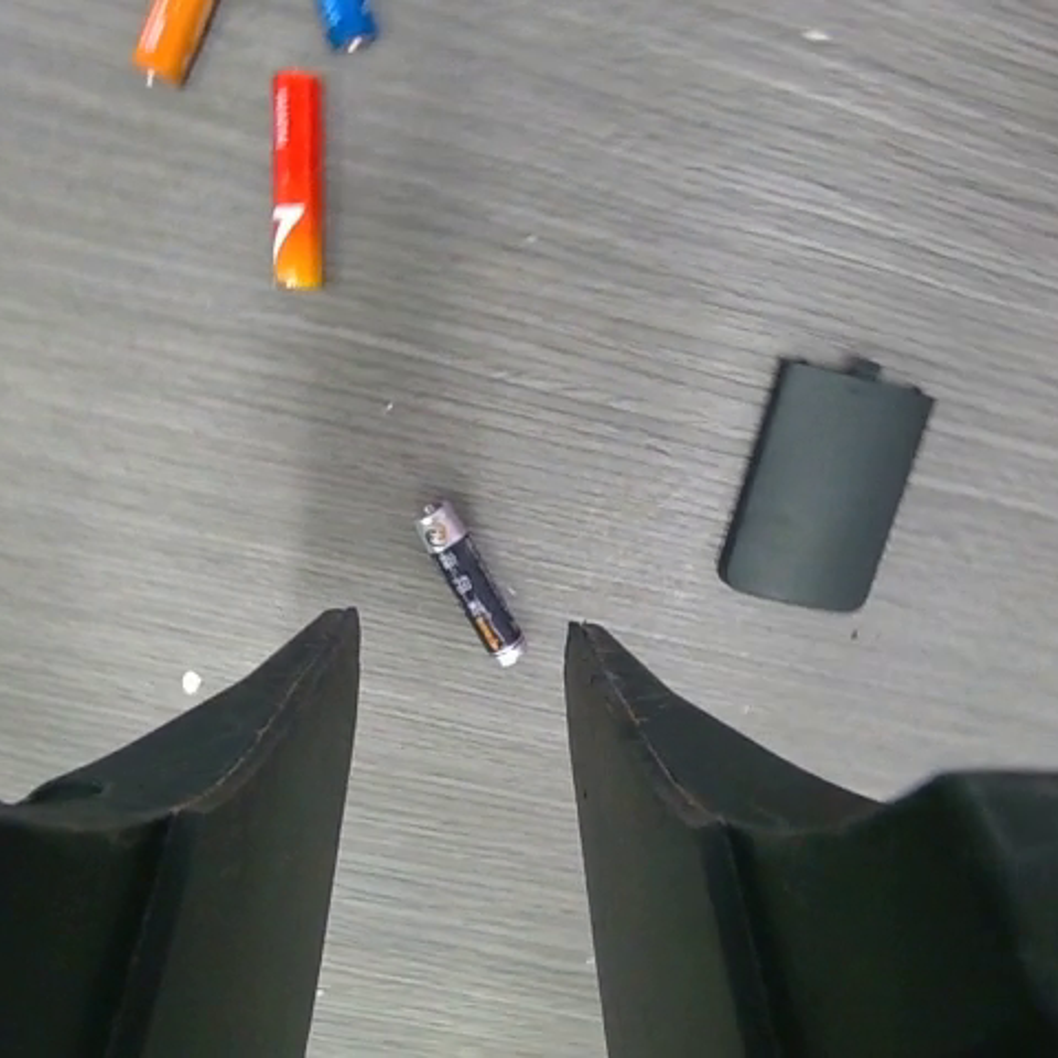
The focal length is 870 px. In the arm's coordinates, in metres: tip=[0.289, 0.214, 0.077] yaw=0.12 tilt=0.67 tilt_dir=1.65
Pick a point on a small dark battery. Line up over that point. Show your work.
Small dark battery: at (444, 534)
Where the gripper would land: (455, 561)
Offset right in the image ≈ -0.002 m
Offset up in the image ≈ 0.005 m
Image right, in the arm's axes = (cos(yaw), sin(yaw)) = (cos(0.12), sin(0.12)) = (0.993, 0.120)
Image up, in the arm's axes = (-sin(yaw), cos(yaw)) = (-0.120, 0.993)
Move = offset right × image right + offset up × image up = -0.002 × (0.993, 0.120) + 0.005 × (-0.120, 0.993) = (-0.003, 0.005) m
Target = tip + move = (0.289, 0.214) + (-0.003, 0.005) = (0.286, 0.219) m
Length of the move = √((-0.003)² + 0.005²) = 0.006 m
Lined up to begin with (within 0.02 m)? 0.006 < 0.02, so yes
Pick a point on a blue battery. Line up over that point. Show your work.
Blue battery: at (347, 38)
Where the gripper would land: (455, 561)
Offset right in the image ≈ -0.022 m
Offset up in the image ≈ 0.108 m
Image right, in the arm's axes = (cos(yaw), sin(yaw)) = (cos(0.12), sin(0.12)) = (0.993, 0.120)
Image up, in the arm's axes = (-sin(yaw), cos(yaw)) = (-0.120, 0.993)
Move = offset right × image right + offset up × image up = -0.022 × (0.993, 0.120) + 0.108 × (-0.120, 0.993) = (-0.035, 0.105) m
Target = tip + move = (0.289, 0.214) + (-0.035, 0.105) = (0.254, 0.319) m
Length of the move = √((-0.035)² + 0.105²) = 0.111 m
Lined up to begin with (within 0.02 m)? 0.111 ≥ 0.02, so no
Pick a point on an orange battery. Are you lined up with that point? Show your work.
Orange battery: at (298, 203)
Where the gripper would land: (455, 561)
Offset right in the image ≈ -0.033 m
Offset up in the image ≈ 0.077 m
Image right, in the arm's axes = (cos(yaw), sin(yaw)) = (cos(0.12), sin(0.12)) = (0.993, 0.120)
Image up, in the arm's axes = (-sin(yaw), cos(yaw)) = (-0.120, 0.993)
Move = offset right × image right + offset up × image up = -0.033 × (0.993, 0.120) + 0.077 × (-0.120, 0.993) = (-0.042, 0.073) m
Target = tip + move = (0.289, 0.214) + (-0.042, 0.073) = (0.247, 0.287) m
Length of the move = √((-0.042)² + 0.073²) = 0.084 m
Lined up (within 0.02 m)? 0.084 ≥ 0.02, so no
